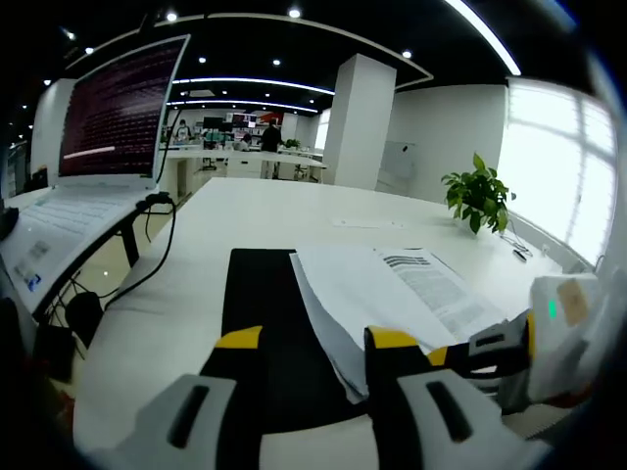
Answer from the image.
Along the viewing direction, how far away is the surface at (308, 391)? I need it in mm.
about 158 mm
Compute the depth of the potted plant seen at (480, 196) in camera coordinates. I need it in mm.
about 697 mm
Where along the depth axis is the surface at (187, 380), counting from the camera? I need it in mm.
about 46 mm
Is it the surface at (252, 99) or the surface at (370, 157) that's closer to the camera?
the surface at (370, 157)
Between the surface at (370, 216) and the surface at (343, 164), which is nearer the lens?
the surface at (370, 216)
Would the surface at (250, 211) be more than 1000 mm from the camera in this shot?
no
